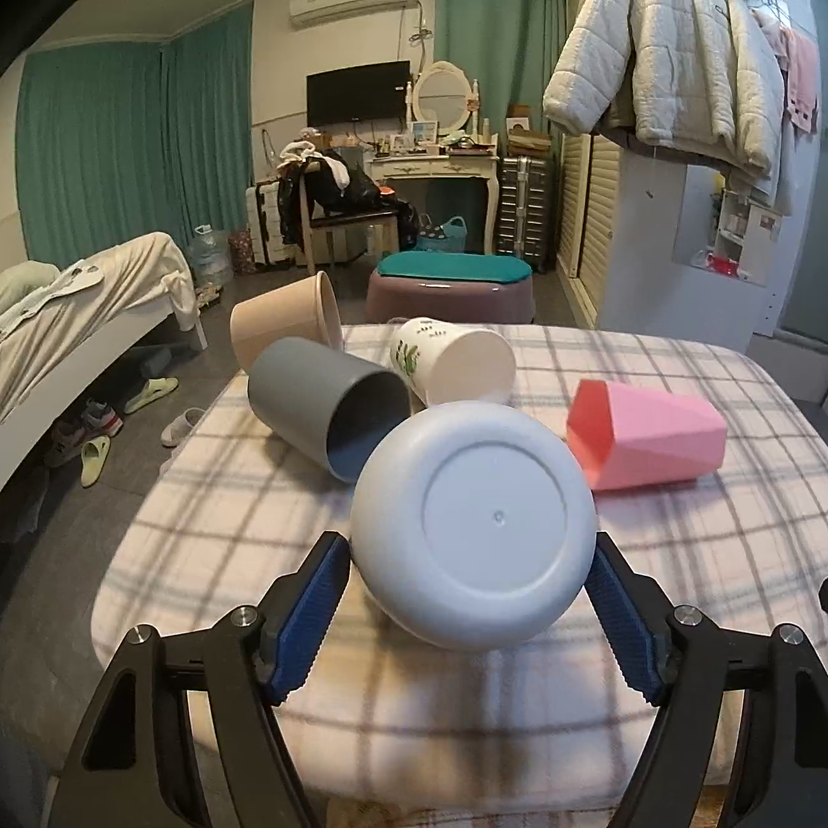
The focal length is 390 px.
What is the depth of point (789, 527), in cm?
20.0
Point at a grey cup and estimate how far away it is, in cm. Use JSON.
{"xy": [327, 404], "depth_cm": 19.9}
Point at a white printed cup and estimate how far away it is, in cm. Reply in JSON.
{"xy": [457, 363], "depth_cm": 25.0}
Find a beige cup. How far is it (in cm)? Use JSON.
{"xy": [285, 321], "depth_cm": 29.0}
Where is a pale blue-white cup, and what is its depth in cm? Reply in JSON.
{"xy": [476, 525], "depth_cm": 9.3}
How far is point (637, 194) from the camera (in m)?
0.894
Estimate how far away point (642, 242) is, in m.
0.987
